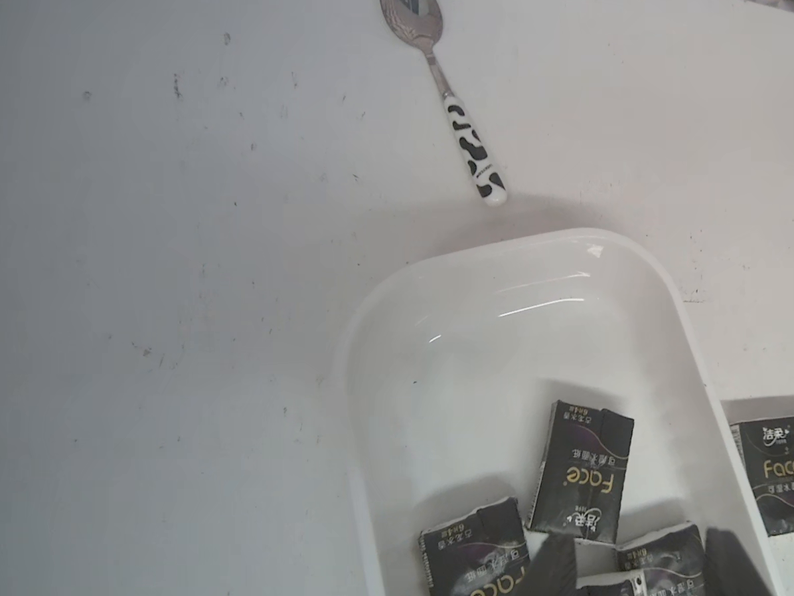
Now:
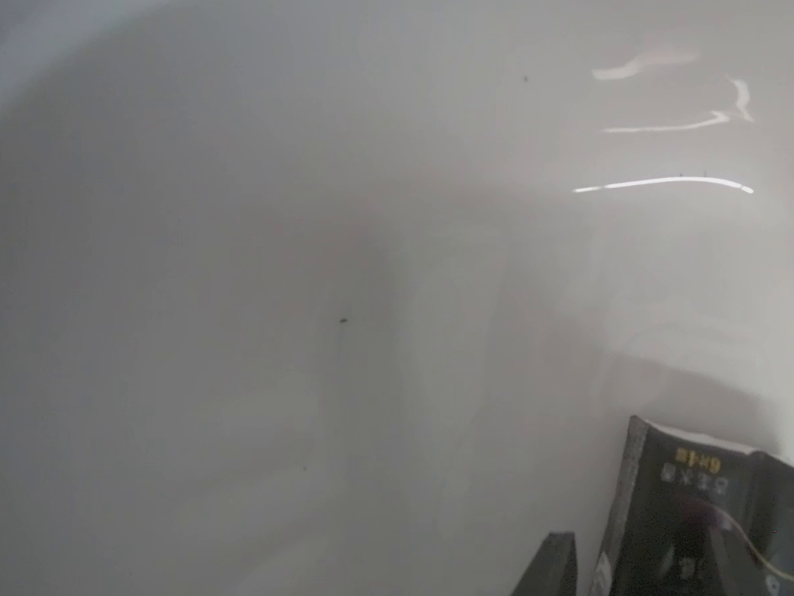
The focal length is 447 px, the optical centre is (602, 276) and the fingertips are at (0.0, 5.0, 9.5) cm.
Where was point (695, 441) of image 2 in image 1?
[577, 405]
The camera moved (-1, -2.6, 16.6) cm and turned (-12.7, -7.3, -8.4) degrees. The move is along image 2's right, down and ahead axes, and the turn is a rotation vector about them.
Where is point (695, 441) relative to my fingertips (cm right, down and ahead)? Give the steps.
Match in image 1: (577, 405)
Lens distortion: small
Corrected for the turn = (577, 405) rotated by (12.7, 7.3, 8.4) degrees = (623, 302)
Shift in y = 302 - 441 = -139 px
Pixels from centre = 302 - 276 = 26 px
Depth = (focal length · move down - pixels from centre · move ahead) / shift = (447 · (-2.6) - 26 · 16.6) / (-139) = (-1162.2 - 431.6) / (-139) = -1593.8 / (-139) = 11.5 cm
Right of the camera ≈ 2.4 cm
Down from the camera ≈ 3.9 cm
Offset = (right, down, depth) - fingertips = (2.4, 3.9, 11.5) - (0.0, 5.0, 9.5) = (2.4, -1.1, 2.0) cm
Between the fingers? no
